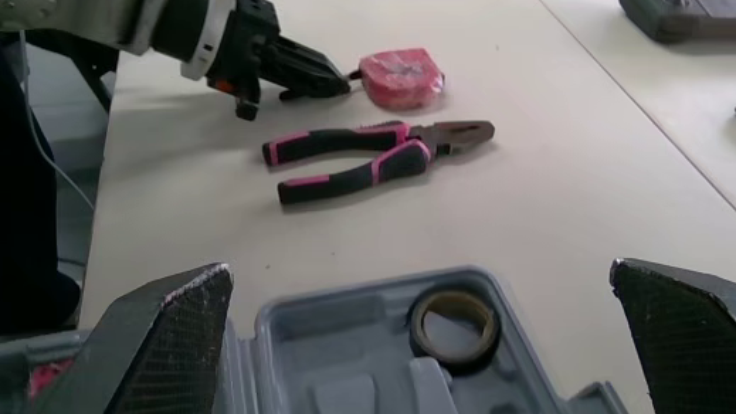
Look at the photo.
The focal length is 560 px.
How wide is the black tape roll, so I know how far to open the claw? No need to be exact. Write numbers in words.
forty-two millimetres
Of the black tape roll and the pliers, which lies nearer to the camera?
the black tape roll
